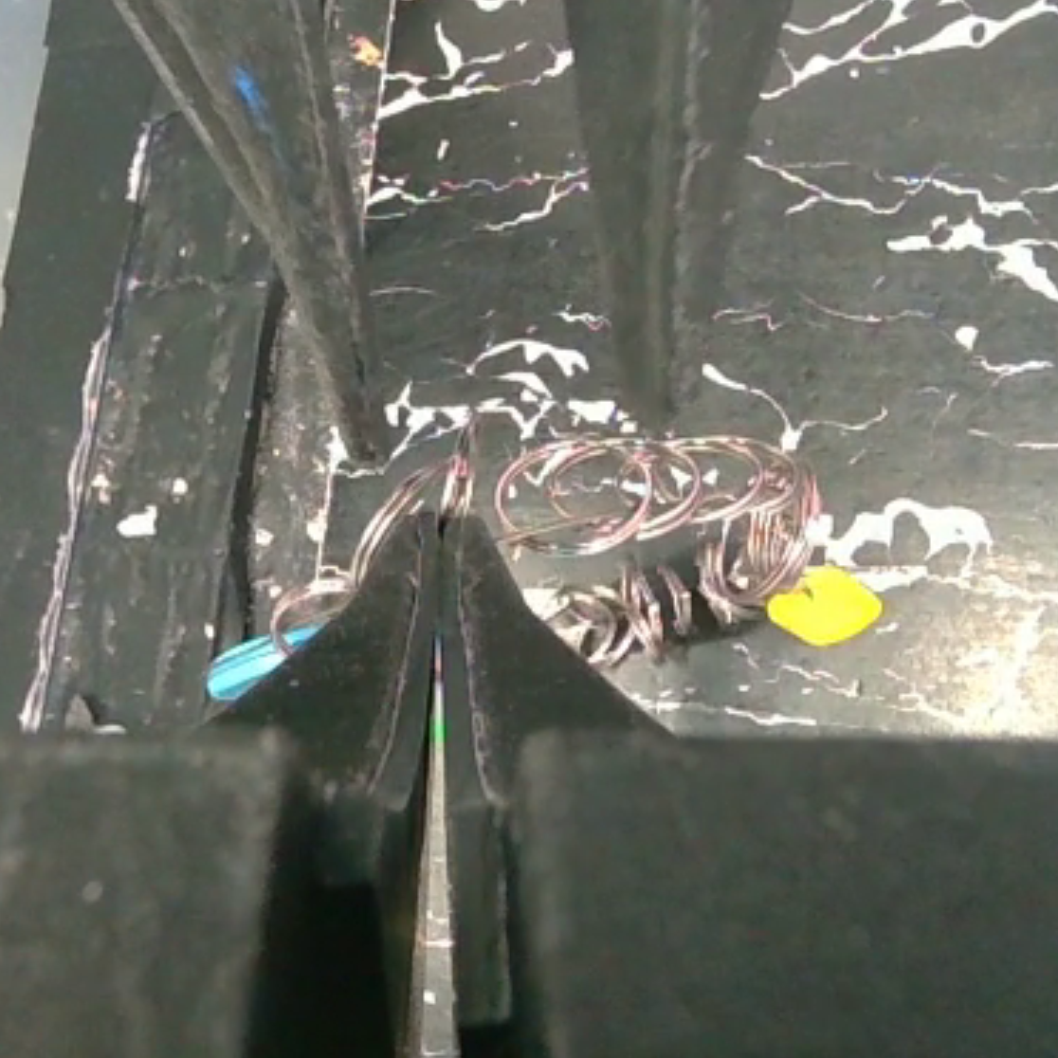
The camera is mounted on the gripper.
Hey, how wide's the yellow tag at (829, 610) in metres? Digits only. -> 0.024
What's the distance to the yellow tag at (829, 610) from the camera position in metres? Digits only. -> 0.316
